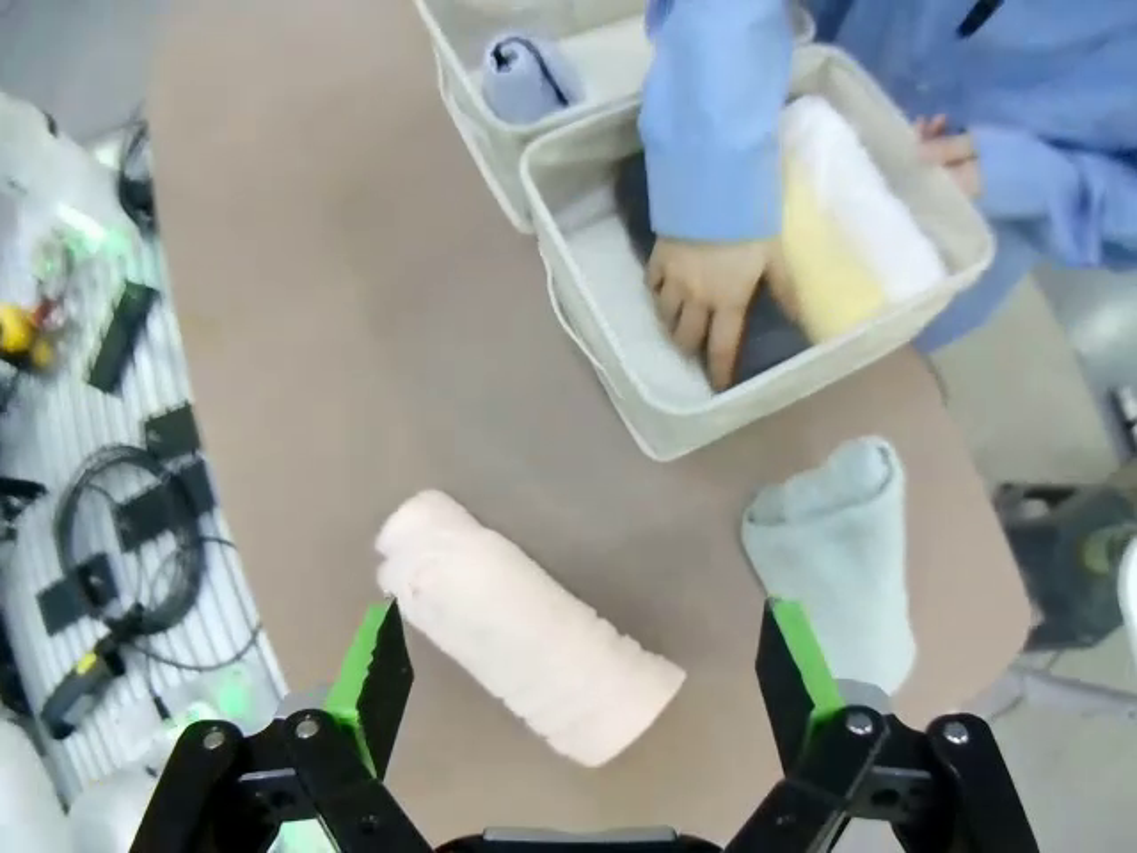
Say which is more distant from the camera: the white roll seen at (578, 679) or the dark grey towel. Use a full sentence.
As for the white roll seen at (578, 679) and the dark grey towel, the farther away is the dark grey towel.
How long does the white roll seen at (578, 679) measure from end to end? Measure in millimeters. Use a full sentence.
The length of the white roll seen at (578, 679) is about 218 mm.
